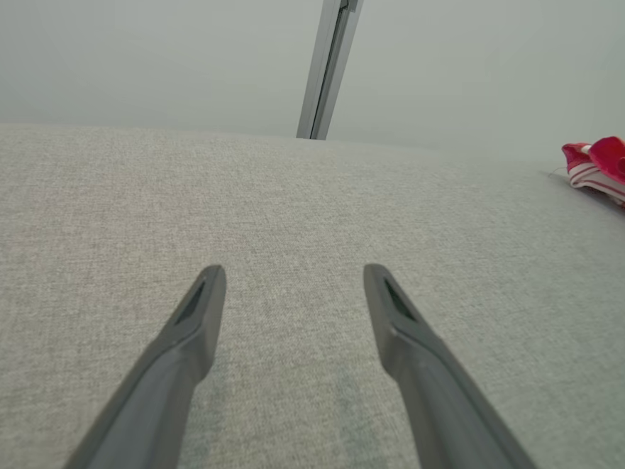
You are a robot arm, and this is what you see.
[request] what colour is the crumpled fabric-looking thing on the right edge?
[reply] red with some white
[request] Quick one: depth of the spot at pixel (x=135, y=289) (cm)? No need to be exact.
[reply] approximately 14 centimeters
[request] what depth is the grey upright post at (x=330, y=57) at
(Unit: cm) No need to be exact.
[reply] approximately 58 centimeters
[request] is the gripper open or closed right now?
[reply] it's open, with a clear gap between the two fingers.
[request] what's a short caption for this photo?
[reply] gripper over a mostly empty surface
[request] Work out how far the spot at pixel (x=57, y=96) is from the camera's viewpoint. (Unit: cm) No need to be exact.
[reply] approximately 46 centimeters
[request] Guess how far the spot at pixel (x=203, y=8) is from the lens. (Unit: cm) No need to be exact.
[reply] approximately 46 centimeters
